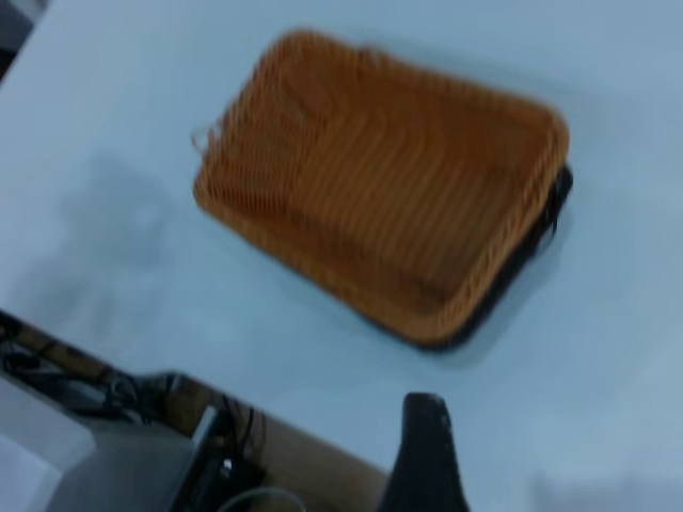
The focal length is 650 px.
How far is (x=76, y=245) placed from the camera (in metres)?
0.760

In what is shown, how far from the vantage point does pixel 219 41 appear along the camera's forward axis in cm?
79.4

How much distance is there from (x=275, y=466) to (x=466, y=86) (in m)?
1.112

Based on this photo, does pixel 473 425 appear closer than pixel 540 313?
Yes

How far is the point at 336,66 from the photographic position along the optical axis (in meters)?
0.633

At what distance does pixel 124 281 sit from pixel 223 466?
2.770 ft

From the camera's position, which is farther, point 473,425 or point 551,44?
point 551,44

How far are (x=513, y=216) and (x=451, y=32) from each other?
0.990 feet

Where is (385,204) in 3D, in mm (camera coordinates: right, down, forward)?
(50, -58, 650)

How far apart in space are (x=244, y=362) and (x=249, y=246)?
12.4 centimetres

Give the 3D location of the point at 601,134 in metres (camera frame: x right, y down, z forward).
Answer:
(0.252, -0.121, 0.622)

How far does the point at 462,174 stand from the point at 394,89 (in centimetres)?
10.6

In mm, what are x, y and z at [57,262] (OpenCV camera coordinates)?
(-324, 1, 760)

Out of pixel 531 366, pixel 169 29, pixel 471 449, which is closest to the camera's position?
pixel 471 449

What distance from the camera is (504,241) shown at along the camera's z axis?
0.486m

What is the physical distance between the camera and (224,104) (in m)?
0.763

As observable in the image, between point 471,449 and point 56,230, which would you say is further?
point 56,230

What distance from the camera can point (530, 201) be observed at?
1.609 feet

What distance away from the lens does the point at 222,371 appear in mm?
658

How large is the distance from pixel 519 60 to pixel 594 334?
292 mm

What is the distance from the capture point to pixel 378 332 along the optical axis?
0.625 metres

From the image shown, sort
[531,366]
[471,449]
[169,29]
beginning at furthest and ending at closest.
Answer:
[169,29], [531,366], [471,449]

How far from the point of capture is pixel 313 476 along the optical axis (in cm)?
142.4
